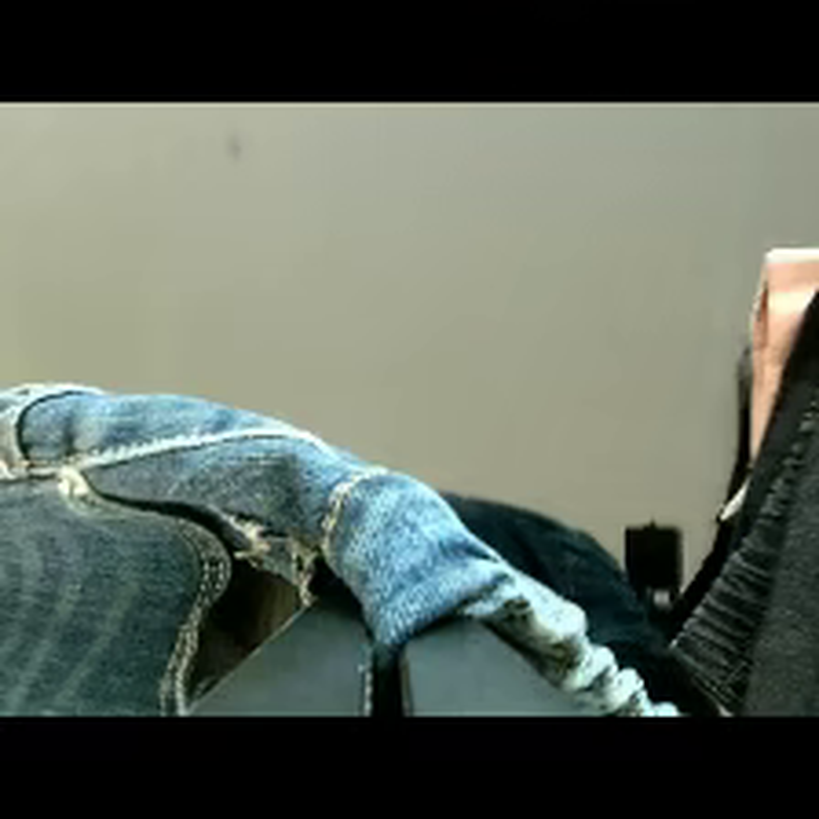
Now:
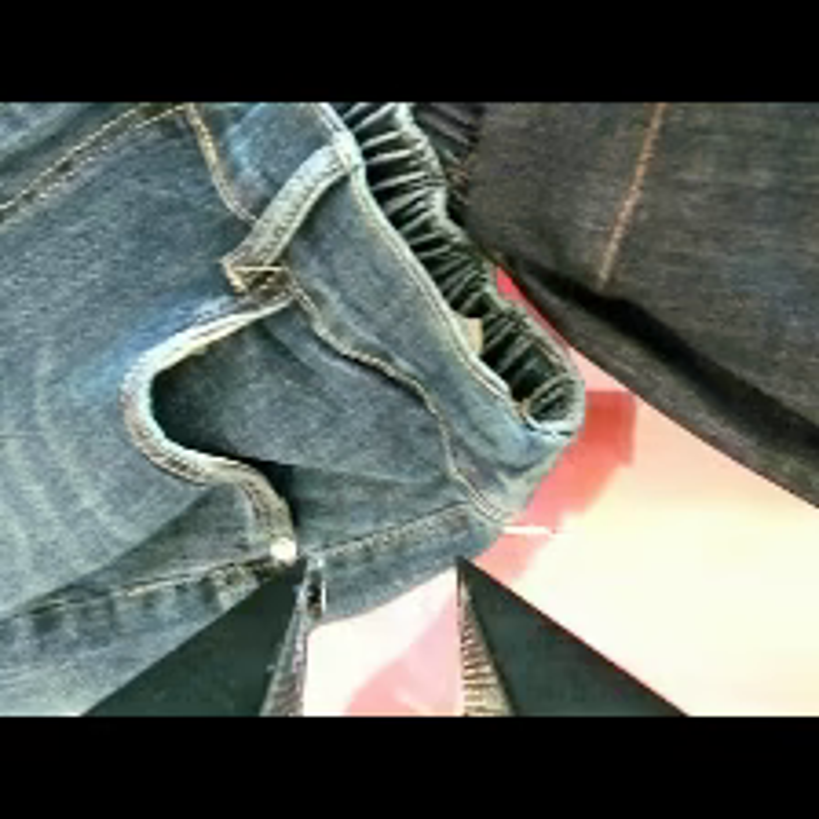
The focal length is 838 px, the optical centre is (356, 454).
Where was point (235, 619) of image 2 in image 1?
on the gripper
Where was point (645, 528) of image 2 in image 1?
out of view
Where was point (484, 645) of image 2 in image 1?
on the gripper
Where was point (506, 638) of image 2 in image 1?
on the gripper
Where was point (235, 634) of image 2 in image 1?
on the gripper
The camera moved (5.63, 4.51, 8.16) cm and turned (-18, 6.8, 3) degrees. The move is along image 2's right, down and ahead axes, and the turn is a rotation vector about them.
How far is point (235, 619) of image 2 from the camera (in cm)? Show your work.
Same point in image 1: it moves with the camera, so can't triangulate
Estimated depth: about 15.9 cm
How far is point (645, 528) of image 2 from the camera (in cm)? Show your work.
Same point in image 1: out of view, so can't triangulate
Estimated depth: about 24.2 cm
